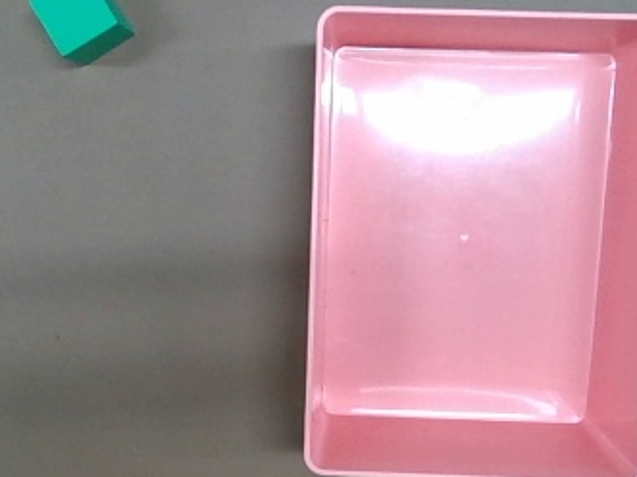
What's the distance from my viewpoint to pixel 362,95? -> 0.593m.
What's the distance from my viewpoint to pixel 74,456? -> 0.631m.
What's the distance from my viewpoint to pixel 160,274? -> 0.612m.
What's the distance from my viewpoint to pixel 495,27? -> 0.527m.
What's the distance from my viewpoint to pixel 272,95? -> 0.594m.
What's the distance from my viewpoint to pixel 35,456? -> 0.632m.
